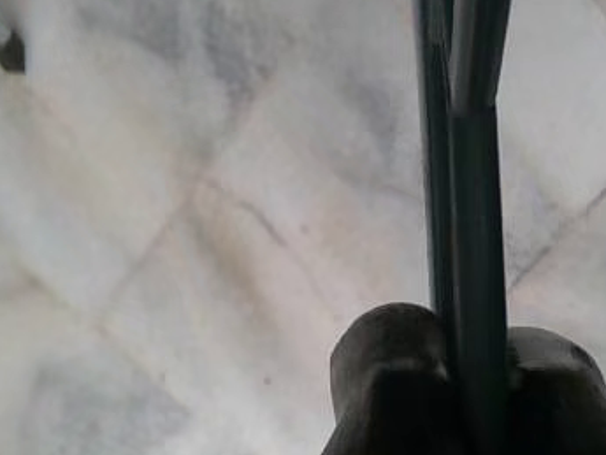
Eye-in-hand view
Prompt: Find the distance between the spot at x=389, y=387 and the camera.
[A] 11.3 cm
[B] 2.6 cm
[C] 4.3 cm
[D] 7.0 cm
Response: [D]

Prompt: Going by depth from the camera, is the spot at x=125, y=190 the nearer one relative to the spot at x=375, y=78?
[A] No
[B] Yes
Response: [A]

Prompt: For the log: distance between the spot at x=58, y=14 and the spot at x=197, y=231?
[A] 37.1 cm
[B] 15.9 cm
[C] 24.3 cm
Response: [C]

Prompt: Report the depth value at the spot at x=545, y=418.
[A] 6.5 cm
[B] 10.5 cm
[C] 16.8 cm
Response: [A]

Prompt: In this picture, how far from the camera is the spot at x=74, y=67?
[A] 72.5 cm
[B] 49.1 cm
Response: [A]

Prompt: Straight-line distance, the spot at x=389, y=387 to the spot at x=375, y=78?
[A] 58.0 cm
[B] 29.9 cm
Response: [A]

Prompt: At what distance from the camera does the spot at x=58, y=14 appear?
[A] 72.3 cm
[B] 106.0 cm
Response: [A]

